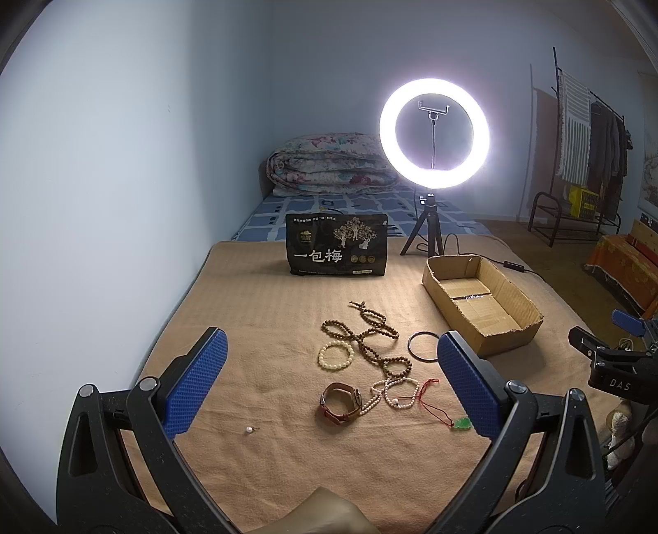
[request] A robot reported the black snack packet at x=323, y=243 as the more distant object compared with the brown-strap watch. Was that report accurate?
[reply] Yes
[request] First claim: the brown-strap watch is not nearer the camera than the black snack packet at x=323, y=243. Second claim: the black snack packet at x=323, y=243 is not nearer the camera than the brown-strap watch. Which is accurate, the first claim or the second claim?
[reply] The second claim
